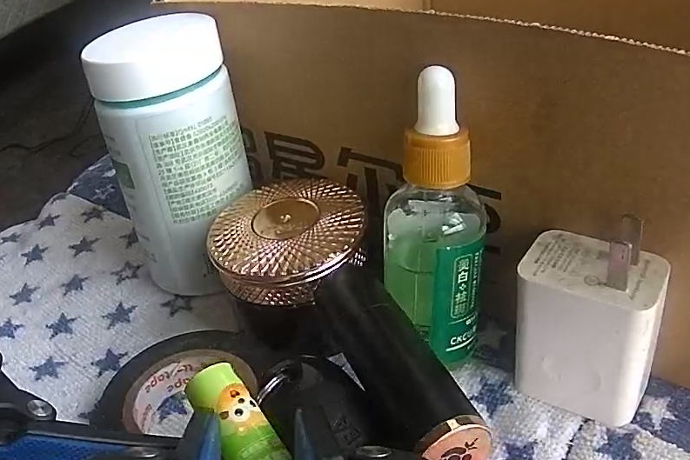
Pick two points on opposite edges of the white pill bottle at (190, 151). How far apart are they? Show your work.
Actual size ≈ 4.5 cm
Endpoints: (116, 173), (241, 137)
Apparent size = √((241 - 116)² + (173 - 137)²) = 130 px
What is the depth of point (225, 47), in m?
0.22
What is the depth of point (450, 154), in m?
0.17
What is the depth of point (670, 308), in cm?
15.7
